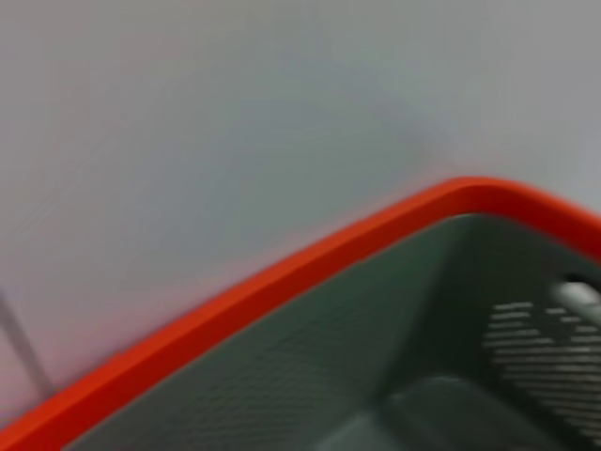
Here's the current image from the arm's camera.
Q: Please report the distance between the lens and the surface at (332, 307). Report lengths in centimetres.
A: About 32.6 centimetres
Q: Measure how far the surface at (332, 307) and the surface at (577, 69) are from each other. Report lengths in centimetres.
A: About 23.0 centimetres
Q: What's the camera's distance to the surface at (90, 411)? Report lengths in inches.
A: About 9.7 inches
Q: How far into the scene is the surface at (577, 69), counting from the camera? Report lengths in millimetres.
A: About 382 millimetres
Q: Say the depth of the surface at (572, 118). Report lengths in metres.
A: About 0.415 metres
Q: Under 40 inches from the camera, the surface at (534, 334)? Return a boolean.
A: True
